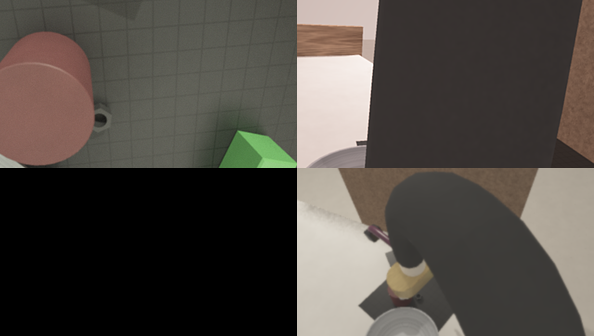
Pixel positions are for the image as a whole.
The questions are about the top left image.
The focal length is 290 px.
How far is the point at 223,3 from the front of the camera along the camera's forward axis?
0.185m

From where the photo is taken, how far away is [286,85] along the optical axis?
21.8 cm

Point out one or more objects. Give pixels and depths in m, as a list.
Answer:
- cylinder [38,101]: 0.121 m
- nut [104,122]: 0.194 m

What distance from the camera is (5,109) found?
0.119 metres

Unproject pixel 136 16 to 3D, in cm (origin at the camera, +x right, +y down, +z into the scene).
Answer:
(-0.8, -4.0, 17.6)

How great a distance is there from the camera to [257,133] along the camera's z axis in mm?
230

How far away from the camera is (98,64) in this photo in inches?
7.17

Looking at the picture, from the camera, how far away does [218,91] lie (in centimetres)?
20.8

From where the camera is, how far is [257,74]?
20.9 centimetres

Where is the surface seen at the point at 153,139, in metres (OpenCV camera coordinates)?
(0.003, 0.041, 0.213)

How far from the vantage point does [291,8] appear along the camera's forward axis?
19.6cm
